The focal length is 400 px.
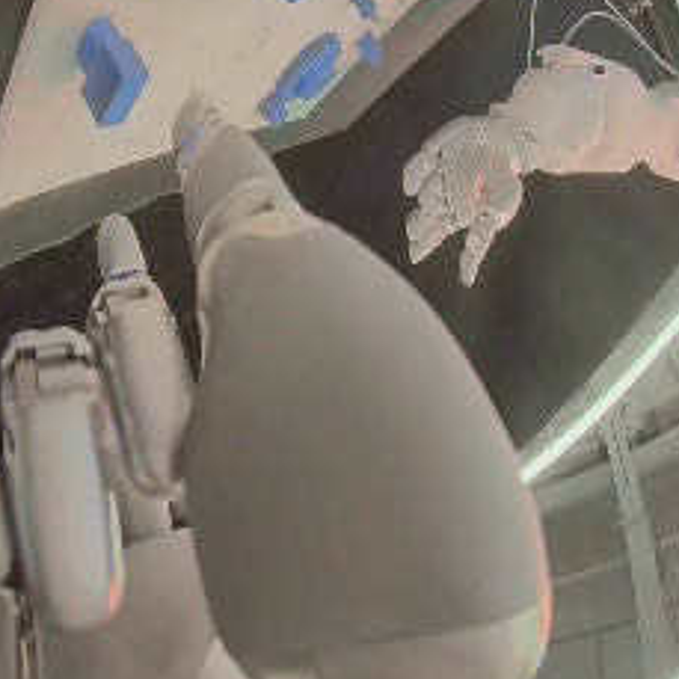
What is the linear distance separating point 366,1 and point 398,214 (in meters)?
0.881

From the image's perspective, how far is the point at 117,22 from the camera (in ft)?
0.345

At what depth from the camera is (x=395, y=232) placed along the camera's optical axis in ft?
3.718

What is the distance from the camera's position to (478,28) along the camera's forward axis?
752mm

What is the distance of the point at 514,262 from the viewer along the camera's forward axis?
3.924 feet

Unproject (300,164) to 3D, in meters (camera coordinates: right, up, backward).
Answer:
(-0.096, 0.382, -1.050)

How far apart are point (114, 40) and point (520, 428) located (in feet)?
4.968

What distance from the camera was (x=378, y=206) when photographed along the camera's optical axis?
3.629ft

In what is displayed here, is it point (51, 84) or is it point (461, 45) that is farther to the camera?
point (461, 45)

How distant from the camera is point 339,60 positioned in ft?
1.166

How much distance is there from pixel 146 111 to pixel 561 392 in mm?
1510

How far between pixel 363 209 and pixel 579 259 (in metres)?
0.740

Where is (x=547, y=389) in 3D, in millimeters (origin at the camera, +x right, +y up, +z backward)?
(734, -150, -1351)

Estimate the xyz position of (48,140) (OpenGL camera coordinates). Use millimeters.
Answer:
(-120, 67, -129)

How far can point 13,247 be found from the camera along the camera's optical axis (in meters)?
0.180

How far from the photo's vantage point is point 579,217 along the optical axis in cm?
117.2

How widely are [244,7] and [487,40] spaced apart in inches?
32.03

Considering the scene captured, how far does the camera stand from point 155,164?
25.7cm

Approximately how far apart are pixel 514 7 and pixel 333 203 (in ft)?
2.012
